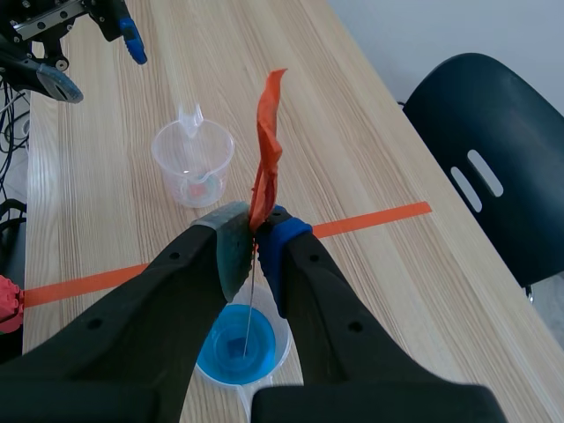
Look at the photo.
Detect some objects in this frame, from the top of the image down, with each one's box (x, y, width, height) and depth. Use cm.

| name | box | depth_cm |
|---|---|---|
| dark green chair | [404, 54, 160, 239] | 63.0 |
| clear plastic cup | [152, 105, 82, 103] | 48.3 |
| orange tape strip | [25, 202, 406, 106] | 37.2 |
| red plastic part | [0, 276, 24, 57] | 35.1 |
| clear plastic cup | [196, 280, 95, 141] | 34.9 |

